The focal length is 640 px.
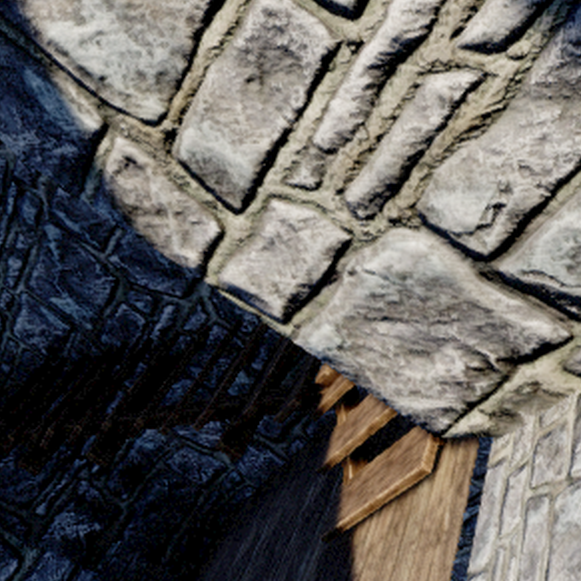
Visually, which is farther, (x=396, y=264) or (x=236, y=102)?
(x=396, y=264)

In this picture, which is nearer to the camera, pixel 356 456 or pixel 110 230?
pixel 356 456

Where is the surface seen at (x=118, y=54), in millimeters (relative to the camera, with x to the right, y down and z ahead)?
(-640, -898, 2420)

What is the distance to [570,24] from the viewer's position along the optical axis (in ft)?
5.36

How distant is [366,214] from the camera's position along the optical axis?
2436mm

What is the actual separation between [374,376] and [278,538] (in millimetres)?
3080

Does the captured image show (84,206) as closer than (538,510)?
No

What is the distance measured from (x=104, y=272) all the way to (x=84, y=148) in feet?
11.7

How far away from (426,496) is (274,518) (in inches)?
118

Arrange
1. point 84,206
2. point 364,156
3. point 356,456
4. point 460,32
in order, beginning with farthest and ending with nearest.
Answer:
point 84,206 → point 356,456 → point 364,156 → point 460,32

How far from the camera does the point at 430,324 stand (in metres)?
2.69

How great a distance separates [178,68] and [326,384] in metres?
2.77

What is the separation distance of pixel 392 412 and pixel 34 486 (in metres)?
5.68

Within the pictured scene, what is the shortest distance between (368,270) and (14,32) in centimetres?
168

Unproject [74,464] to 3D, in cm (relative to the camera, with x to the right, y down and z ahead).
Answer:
(-234, 184, 841)

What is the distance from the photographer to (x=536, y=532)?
7.92ft

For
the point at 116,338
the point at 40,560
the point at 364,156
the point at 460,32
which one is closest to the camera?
the point at 460,32

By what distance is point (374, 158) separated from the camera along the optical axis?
2244mm

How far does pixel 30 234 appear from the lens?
6.36m

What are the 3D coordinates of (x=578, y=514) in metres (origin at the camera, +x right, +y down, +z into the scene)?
(0.98, 0.74, 2.23)

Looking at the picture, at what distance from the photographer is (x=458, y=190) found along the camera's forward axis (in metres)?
2.19

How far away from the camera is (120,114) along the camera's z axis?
8.60ft

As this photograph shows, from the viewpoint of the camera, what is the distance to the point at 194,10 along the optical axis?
7.04 feet
